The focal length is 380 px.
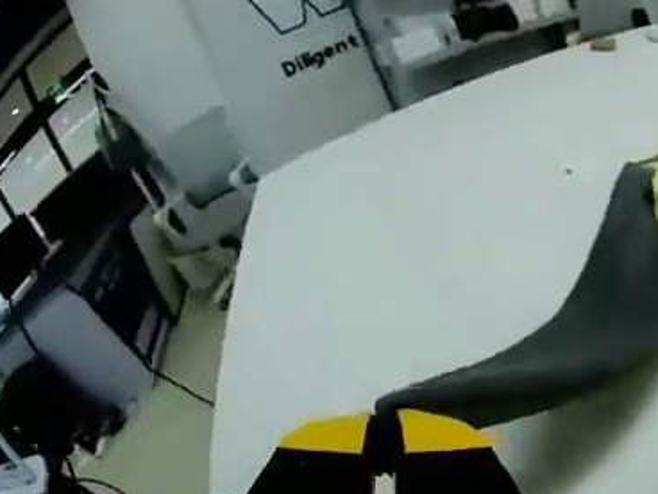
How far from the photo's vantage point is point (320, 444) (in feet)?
0.274

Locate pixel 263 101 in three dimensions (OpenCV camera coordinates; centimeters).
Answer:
(-45.6, -95.5, 237.1)

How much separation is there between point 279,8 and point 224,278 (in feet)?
5.658

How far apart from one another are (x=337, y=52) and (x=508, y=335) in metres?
2.401

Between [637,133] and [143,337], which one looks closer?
[637,133]

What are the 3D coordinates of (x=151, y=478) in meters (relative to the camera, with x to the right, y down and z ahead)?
(-0.790, 0.953, 1.254)

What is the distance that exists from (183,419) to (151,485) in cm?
35.1

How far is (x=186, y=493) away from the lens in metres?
1.136

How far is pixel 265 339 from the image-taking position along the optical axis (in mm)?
422

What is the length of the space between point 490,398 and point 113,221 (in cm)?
229.1

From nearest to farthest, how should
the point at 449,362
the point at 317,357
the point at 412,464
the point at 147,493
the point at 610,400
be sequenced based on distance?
the point at 412,464
the point at 610,400
the point at 449,362
the point at 317,357
the point at 147,493

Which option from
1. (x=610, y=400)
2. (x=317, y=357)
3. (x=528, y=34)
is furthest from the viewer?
(x=528, y=34)

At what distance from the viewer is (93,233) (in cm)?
198.1

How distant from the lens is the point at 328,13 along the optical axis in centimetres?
213.0

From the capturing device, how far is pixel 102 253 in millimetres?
1761

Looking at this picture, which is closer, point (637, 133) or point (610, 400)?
point (610, 400)

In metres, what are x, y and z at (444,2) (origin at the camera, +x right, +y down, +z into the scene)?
(0.722, -1.674, 2.117)

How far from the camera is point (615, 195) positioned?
0.305 meters

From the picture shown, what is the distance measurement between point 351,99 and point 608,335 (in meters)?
2.462

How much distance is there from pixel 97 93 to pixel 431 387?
7.971ft

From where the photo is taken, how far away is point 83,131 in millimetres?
2641

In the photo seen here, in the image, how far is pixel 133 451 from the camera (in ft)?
4.670

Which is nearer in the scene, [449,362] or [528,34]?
[449,362]
